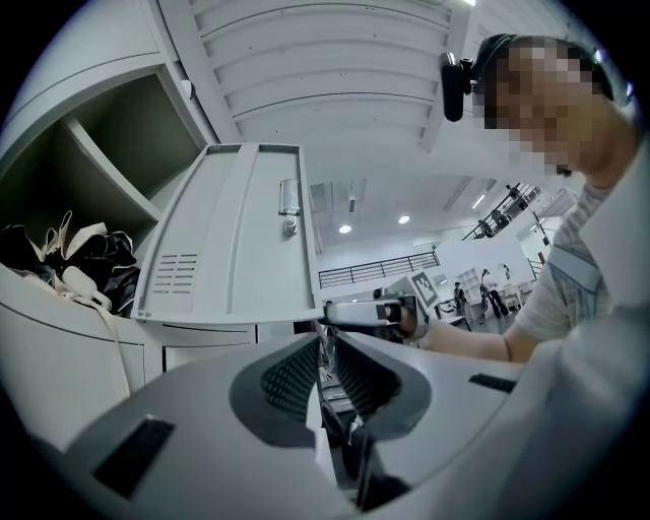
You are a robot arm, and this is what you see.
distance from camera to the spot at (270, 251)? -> About 0.21 metres
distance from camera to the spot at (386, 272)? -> About 6.04 metres
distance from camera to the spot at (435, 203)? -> About 4.68 metres
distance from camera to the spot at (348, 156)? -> About 1.35 metres
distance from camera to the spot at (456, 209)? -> About 4.84 metres
